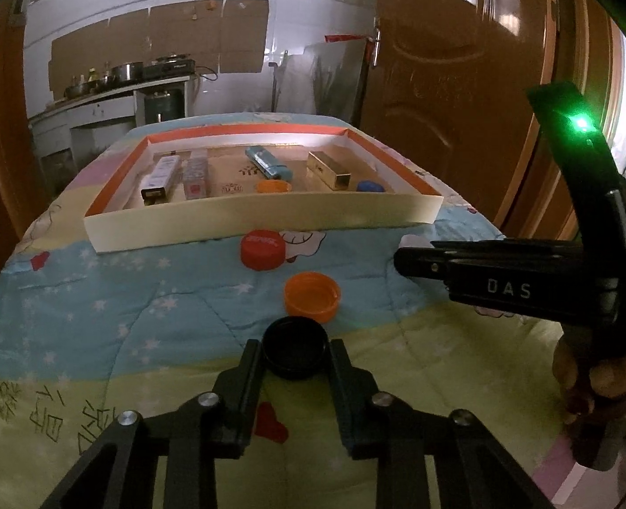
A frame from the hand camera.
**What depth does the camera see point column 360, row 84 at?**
1.108 m

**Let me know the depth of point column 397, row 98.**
0.843 m

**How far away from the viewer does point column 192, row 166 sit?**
0.234 m

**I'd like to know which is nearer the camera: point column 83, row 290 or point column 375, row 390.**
point column 375, row 390

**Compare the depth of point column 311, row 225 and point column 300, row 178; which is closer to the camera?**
point column 311, row 225

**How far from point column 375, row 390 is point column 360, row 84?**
1.357 m

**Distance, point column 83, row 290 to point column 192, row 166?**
0.153 m

